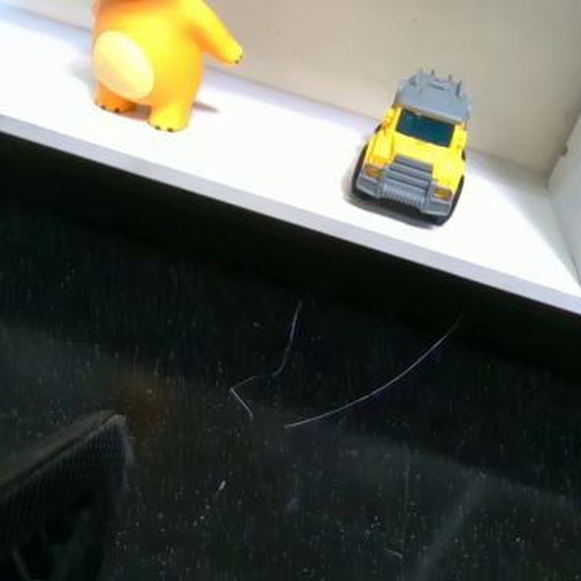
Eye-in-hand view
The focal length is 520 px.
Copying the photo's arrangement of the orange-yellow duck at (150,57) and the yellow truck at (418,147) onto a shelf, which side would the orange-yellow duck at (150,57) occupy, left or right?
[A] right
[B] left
[B] left
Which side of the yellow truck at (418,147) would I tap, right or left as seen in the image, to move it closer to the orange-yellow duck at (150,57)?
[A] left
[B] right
[B] right
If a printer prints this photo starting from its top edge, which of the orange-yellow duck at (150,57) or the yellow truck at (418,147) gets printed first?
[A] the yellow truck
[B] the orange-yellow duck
[B] the orange-yellow duck
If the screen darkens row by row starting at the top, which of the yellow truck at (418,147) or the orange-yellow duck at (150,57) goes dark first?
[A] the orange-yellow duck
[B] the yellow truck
[A] the orange-yellow duck
